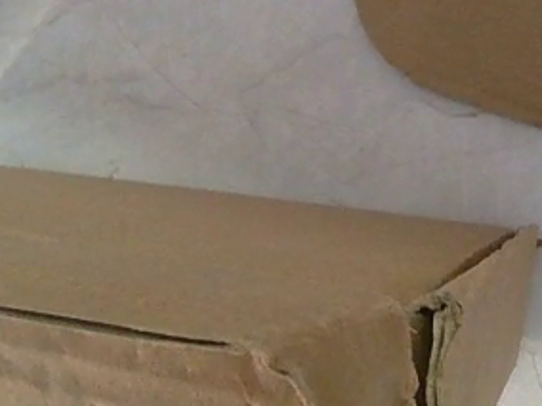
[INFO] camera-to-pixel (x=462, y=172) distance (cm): 27.3
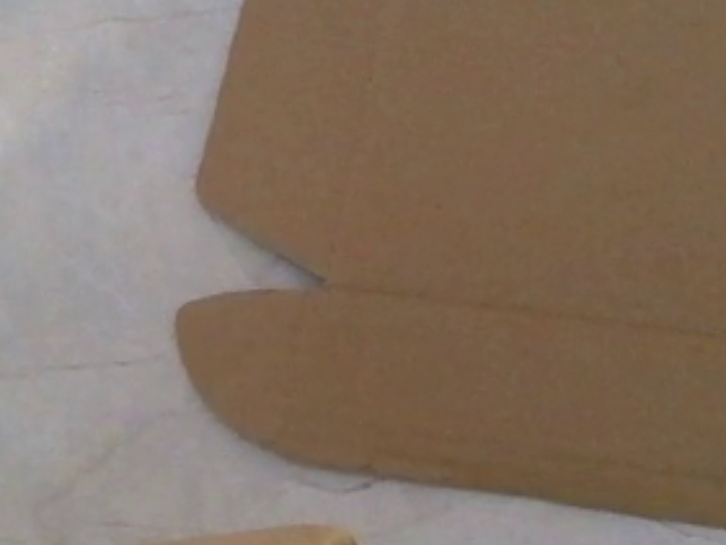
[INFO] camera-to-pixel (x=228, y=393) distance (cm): 28.9
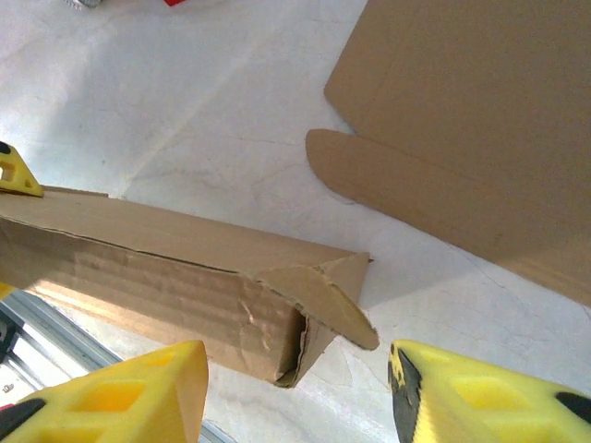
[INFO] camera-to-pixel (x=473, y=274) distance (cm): 27.1
